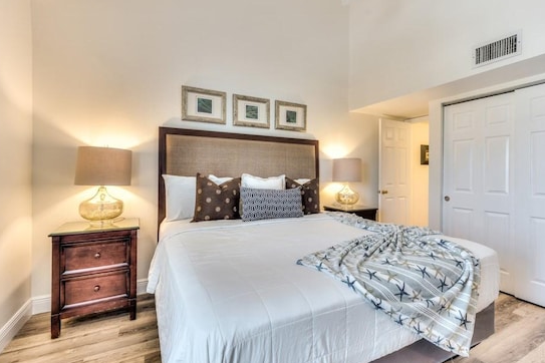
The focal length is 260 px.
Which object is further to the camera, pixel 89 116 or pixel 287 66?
pixel 287 66

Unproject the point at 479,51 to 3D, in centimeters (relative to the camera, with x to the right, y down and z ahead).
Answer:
(194, -122, 235)

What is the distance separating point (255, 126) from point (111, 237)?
187 cm

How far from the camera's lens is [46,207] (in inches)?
94.9

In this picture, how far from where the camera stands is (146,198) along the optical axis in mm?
2730

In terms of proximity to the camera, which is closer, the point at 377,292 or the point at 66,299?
the point at 377,292

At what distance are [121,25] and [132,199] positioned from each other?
170 cm

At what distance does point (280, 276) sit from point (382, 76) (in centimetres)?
312

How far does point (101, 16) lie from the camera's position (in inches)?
99.7

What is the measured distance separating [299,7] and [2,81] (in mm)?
3181

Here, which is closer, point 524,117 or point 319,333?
point 319,333

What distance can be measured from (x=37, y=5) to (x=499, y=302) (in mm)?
4952

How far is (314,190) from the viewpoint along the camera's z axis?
2.93 m

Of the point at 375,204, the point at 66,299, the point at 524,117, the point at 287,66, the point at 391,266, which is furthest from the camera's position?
the point at 375,204

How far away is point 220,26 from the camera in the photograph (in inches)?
119

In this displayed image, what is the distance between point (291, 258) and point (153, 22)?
2762 mm

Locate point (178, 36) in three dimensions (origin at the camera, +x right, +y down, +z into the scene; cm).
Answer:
(-100, -155, 283)

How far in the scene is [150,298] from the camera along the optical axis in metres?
2.61

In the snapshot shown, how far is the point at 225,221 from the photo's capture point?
7.95 feet

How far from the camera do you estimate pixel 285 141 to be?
3.34 m

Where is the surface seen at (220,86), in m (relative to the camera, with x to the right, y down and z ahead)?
(-0.59, -1.09, 3.03)

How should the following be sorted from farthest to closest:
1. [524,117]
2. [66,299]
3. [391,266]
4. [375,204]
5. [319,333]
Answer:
[375,204], [524,117], [66,299], [391,266], [319,333]

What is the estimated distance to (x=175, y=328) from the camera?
1045 mm
